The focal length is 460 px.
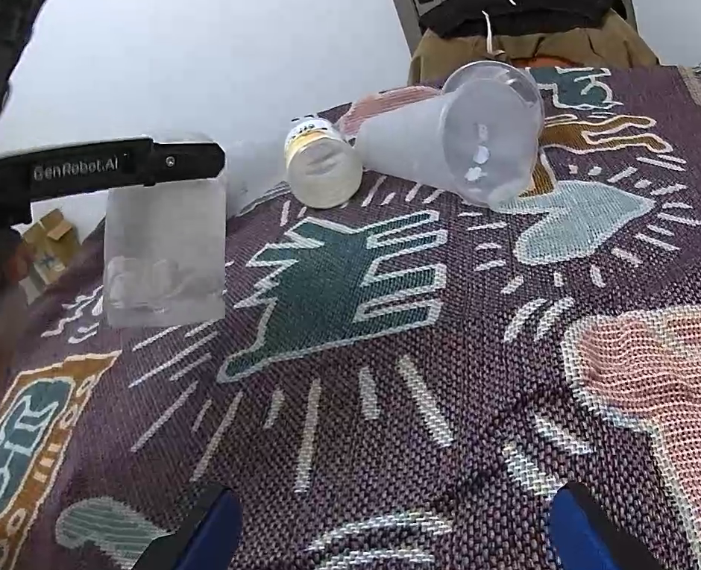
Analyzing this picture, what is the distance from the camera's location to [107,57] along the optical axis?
178.3 centimetres

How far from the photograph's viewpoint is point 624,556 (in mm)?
66

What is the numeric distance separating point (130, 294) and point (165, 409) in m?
0.072

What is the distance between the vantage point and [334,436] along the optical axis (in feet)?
0.615

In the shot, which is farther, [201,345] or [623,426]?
[201,345]

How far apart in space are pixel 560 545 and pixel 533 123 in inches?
11.46

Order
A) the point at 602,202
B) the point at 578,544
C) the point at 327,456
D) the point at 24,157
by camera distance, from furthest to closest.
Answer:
the point at 602,202
the point at 327,456
the point at 24,157
the point at 578,544

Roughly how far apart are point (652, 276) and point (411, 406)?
136 mm

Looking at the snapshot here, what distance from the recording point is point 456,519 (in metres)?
0.135

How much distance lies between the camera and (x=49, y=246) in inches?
91.86

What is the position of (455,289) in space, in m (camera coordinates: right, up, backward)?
(0.056, -0.002, -0.243)

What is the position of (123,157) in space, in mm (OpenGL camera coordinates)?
(-89, 53, -161)

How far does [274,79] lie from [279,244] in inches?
66.20

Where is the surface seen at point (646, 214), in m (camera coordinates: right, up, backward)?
(0.179, 0.051, -0.240)

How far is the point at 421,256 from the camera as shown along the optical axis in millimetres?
280

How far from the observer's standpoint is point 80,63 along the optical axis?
1800mm

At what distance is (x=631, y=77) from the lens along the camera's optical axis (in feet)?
1.466

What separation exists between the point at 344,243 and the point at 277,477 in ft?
0.618

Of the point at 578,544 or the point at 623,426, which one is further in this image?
the point at 623,426

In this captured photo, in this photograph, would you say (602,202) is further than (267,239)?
No

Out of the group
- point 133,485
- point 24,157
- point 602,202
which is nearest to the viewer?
point 24,157

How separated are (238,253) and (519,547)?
1.091 ft

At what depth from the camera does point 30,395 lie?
1.131 ft
